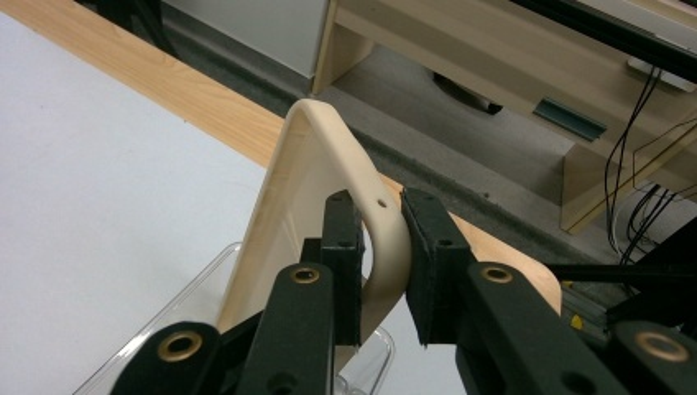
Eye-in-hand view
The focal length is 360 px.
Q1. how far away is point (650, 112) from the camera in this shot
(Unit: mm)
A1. 1023 millimeters

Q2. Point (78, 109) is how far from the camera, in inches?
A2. 12.5 inches

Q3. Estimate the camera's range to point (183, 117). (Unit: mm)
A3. 377 millimeters

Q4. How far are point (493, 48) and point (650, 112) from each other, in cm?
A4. 48.0 centimeters

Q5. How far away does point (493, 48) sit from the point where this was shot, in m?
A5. 1.127 meters

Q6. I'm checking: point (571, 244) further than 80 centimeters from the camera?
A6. Yes

